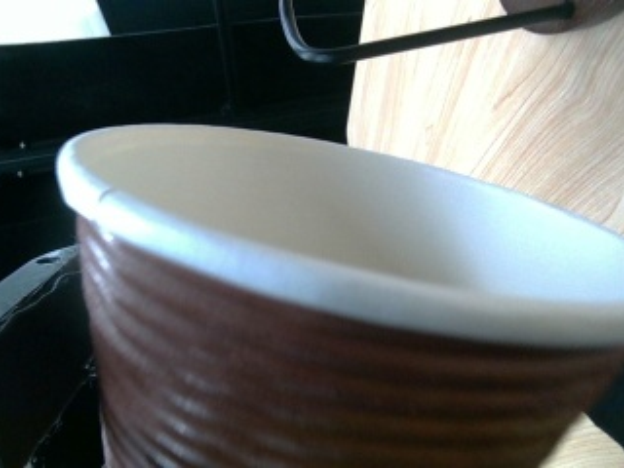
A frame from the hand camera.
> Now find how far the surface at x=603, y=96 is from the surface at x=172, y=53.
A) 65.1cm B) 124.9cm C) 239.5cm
B) 124.9cm
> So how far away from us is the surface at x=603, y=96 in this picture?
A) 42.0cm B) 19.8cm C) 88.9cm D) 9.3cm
B) 19.8cm
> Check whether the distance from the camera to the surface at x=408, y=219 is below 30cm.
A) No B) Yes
B) Yes
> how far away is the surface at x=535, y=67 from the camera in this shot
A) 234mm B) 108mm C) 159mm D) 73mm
A) 234mm
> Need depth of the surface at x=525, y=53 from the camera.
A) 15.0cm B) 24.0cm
B) 24.0cm
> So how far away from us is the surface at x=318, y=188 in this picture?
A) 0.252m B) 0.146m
B) 0.146m
